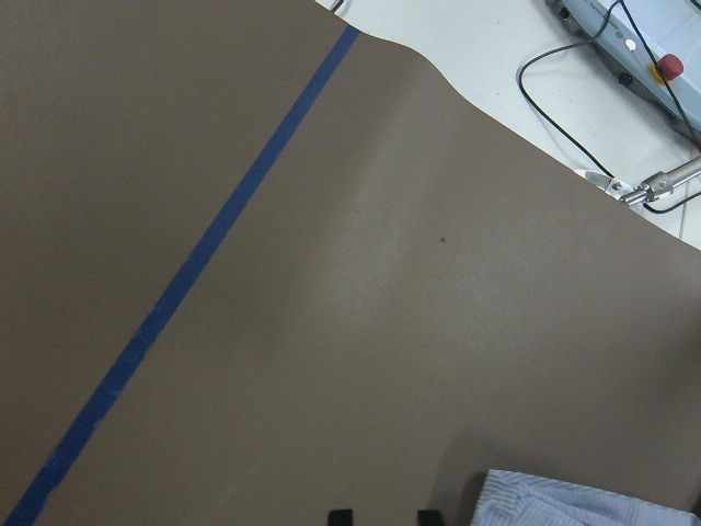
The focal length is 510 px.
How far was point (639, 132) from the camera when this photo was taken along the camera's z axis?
0.601m

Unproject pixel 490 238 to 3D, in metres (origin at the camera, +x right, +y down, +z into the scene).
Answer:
(0.093, -0.018, 0.339)

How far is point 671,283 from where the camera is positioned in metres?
0.382

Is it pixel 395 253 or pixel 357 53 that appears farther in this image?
pixel 357 53

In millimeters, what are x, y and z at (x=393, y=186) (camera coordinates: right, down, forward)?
(27, -51, 327)

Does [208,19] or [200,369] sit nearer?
[200,369]

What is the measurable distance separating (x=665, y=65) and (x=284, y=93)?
0.496 metres

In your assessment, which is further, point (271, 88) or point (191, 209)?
point (271, 88)

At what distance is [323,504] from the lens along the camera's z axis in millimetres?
249

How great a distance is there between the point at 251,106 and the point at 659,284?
31.8cm

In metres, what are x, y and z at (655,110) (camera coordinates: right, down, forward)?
(0.376, -0.192, 0.627)

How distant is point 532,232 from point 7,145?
0.317m

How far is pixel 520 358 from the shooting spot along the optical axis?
316 millimetres

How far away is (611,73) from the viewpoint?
0.620 m

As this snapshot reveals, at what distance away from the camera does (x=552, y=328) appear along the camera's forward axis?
1.088ft

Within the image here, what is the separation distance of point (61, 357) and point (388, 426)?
16.4cm

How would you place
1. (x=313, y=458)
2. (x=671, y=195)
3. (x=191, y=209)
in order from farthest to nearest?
1. (x=671, y=195)
2. (x=191, y=209)
3. (x=313, y=458)

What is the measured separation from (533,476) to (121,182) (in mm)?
281

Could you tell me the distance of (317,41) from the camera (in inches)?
13.61

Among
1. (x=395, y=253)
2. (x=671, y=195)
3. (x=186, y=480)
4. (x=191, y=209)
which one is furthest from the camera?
(x=671, y=195)

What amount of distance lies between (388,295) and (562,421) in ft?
0.435

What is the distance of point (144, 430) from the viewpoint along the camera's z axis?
234 millimetres

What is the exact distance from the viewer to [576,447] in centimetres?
30.8
